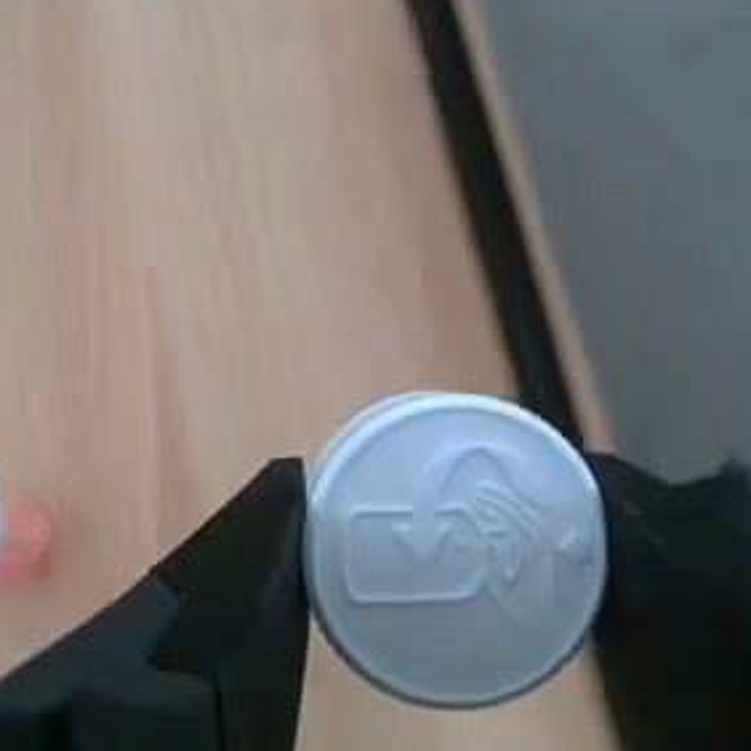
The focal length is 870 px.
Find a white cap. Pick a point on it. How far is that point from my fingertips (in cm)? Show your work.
Where the fingertips would meet: pixel (452, 510), depth: about 10.9 cm
White cap: pixel (456, 523), depth: about 9.1 cm
Ahead = object depth - fingertip depth = 9.1 - 10.9 = -1.8 cm
Right of the fingertips: about -0.1 cm
Down from the fingertips: about -0.2 cm
Total distance = sqrt(ahead^2 + right^2 + down^2) = sqrt((-1.8)^2 + (-0.1)^2 + (-0.2)^2) = 1.8 cm
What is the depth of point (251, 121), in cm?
28.2
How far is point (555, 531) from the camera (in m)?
0.09
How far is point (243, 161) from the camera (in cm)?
27.7
